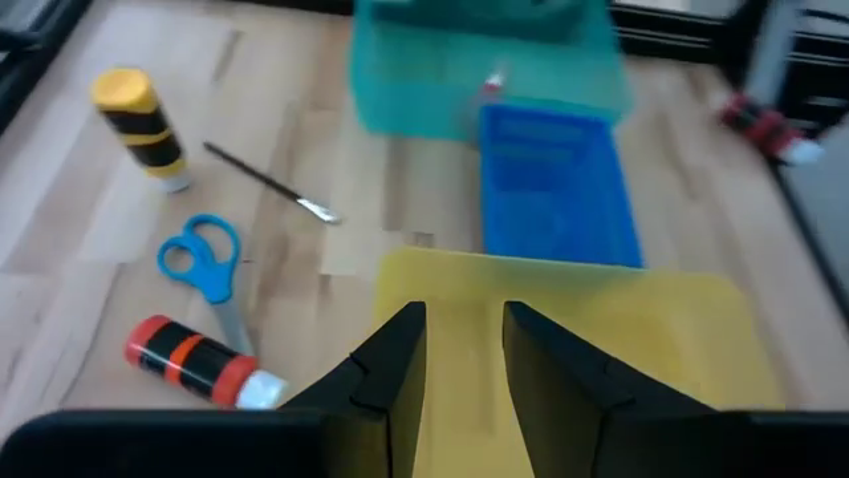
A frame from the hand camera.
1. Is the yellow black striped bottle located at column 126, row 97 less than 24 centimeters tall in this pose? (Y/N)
Y
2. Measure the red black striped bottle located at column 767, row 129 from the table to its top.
It stands 2.8 centimeters high.
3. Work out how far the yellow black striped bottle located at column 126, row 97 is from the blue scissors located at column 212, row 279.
Best guess: 13.0 centimeters.
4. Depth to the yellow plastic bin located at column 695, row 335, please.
Close to 33.4 centimeters.
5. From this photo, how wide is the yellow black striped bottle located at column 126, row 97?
About 3.4 centimeters, judging by the image.
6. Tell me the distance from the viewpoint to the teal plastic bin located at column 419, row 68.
Around 46.0 centimeters.
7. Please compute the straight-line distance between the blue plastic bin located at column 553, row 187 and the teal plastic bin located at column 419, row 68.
Roughly 19.4 centimeters in a straight line.
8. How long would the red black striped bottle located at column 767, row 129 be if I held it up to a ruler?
Approximately 10.2 centimeters.
